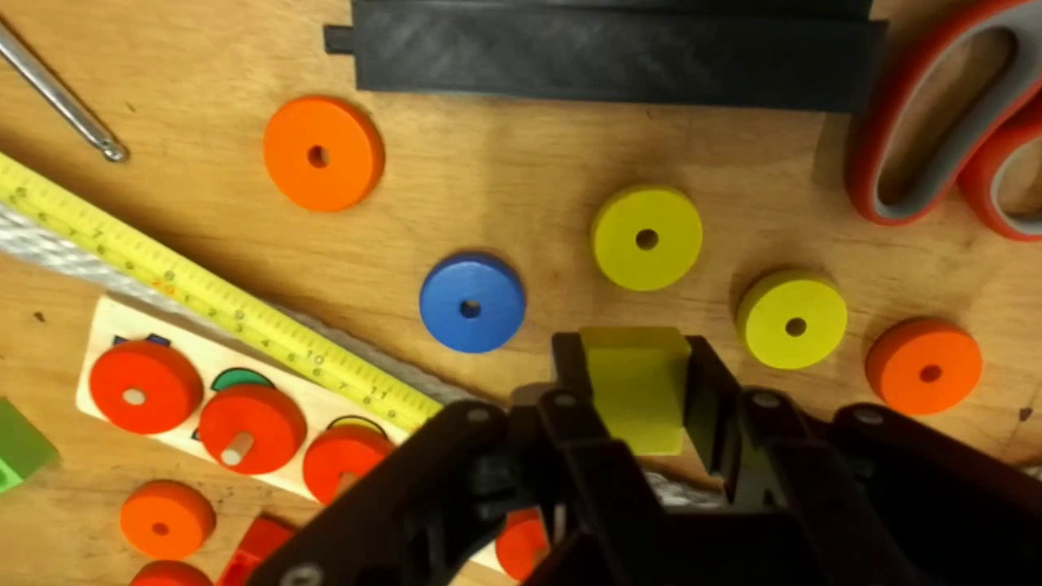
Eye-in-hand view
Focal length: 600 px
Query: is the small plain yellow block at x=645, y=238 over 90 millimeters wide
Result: No.
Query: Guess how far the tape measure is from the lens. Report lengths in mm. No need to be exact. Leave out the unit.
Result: 199
